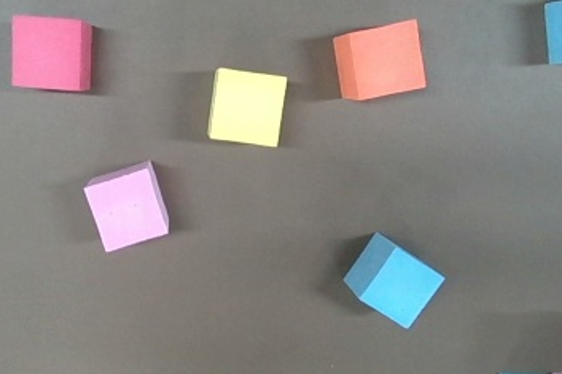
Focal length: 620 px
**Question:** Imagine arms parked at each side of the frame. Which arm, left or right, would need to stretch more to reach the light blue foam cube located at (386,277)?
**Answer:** left

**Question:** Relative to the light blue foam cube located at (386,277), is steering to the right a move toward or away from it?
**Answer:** toward

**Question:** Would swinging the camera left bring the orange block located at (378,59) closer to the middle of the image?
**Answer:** no

